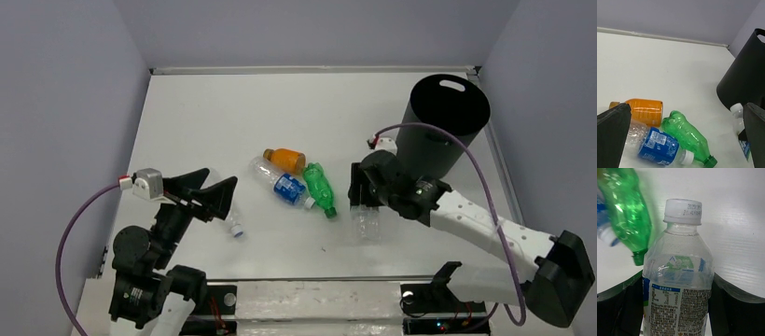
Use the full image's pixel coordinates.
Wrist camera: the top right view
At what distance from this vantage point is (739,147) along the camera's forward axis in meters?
0.575

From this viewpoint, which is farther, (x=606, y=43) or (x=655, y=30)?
(x=655, y=30)

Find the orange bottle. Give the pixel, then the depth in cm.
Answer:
(644, 110), 45.8 cm

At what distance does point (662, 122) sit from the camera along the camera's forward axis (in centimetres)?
50.5

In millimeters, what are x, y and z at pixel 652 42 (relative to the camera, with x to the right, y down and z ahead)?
(-110, -164, 800)

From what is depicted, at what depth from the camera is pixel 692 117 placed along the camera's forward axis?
23.03 inches

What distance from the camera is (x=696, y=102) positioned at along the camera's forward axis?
2.104ft

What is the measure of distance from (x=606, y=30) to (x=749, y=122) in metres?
0.702

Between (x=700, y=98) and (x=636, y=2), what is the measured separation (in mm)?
401

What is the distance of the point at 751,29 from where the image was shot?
1002 millimetres

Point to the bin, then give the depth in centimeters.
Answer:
(750,74), 59.8 centimeters

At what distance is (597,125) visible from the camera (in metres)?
0.103

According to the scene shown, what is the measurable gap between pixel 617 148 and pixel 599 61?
51.8cm

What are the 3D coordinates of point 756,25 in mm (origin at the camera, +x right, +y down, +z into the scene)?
(373, -291, 979)

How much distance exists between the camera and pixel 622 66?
2.035ft

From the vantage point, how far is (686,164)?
0.442 m

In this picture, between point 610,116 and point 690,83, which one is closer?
point 610,116

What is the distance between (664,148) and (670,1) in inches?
22.34

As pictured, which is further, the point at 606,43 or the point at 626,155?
the point at 606,43
